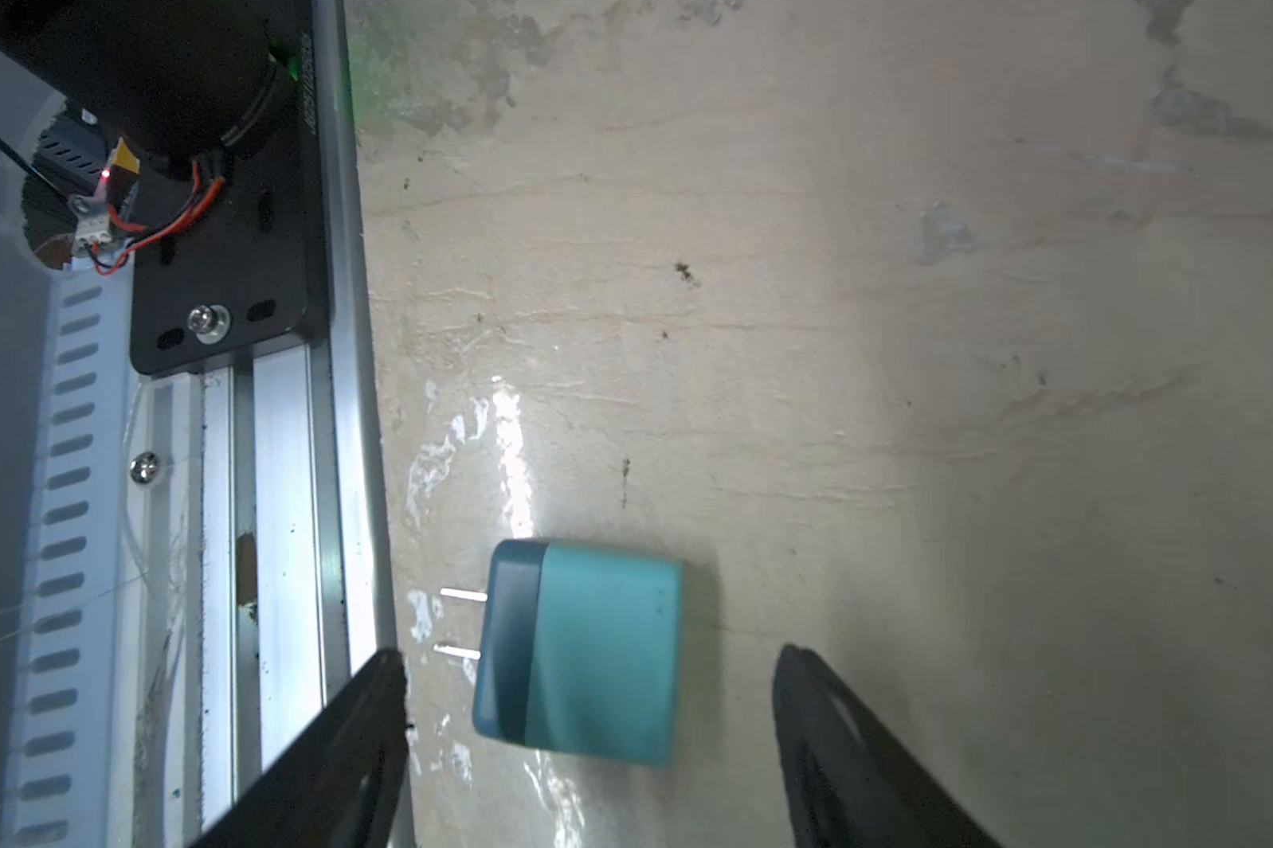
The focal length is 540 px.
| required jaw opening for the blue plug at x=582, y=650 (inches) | 2 |
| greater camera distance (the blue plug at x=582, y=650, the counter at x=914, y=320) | counter |
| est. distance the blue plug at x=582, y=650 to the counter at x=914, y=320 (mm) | 118 |
